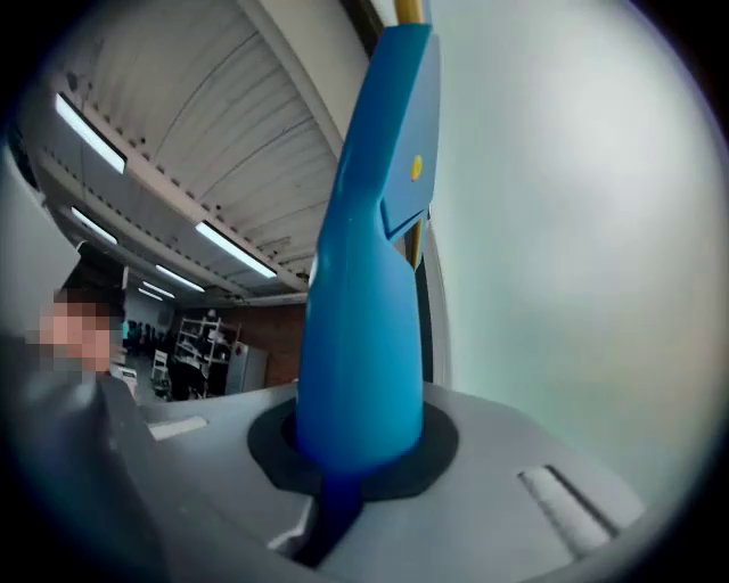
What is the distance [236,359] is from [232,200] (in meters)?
2.585

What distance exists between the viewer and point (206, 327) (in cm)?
322.5

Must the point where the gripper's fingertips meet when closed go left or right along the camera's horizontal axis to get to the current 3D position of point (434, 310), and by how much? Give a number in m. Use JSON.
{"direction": "right", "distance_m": 0.231}

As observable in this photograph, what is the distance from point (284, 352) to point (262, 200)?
2566 millimetres

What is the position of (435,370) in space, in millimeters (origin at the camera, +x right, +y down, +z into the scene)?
(208, 244, 439)

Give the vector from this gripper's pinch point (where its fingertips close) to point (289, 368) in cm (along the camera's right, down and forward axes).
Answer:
(-128.2, 141.5, 262.3)

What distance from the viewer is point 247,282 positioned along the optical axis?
3.330 meters

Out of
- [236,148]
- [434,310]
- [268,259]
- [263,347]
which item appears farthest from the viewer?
[263,347]

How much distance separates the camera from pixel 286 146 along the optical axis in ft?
3.384

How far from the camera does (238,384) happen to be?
228.2cm

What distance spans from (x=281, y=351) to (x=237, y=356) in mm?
814

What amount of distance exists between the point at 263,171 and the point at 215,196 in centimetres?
72.5

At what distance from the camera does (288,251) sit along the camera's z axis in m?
2.302

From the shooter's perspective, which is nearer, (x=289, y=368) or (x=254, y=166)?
(x=254, y=166)

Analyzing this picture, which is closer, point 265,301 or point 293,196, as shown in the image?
point 293,196

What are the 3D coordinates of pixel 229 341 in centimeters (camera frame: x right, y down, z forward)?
(-314.1, 131.4, 334.9)

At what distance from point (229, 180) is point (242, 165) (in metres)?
0.253

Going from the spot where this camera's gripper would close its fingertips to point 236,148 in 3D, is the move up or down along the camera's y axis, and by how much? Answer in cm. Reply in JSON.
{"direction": "up", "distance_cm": 115.7}

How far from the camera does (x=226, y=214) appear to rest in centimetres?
162.5

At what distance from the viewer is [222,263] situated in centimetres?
259.6

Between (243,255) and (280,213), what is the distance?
2.222ft

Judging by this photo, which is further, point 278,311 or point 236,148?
point 278,311

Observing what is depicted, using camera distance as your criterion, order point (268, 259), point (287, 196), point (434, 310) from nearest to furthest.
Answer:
point (434, 310) < point (287, 196) < point (268, 259)

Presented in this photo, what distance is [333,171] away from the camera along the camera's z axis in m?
1.255

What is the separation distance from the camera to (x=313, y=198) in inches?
59.38

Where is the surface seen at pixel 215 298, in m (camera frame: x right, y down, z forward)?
(-3.818, 0.353, 3.657)

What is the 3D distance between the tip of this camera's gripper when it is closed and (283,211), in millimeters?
1937
